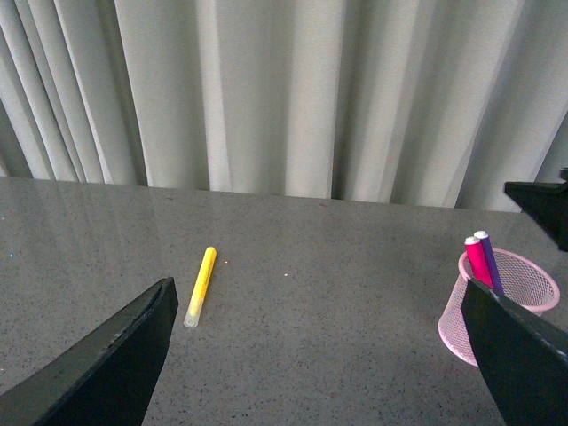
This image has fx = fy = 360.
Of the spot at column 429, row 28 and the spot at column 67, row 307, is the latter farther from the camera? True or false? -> false
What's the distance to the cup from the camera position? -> 35.9 cm
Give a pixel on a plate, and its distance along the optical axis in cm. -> I don't see a plate.
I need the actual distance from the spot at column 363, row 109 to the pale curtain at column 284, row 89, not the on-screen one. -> 13.7 cm
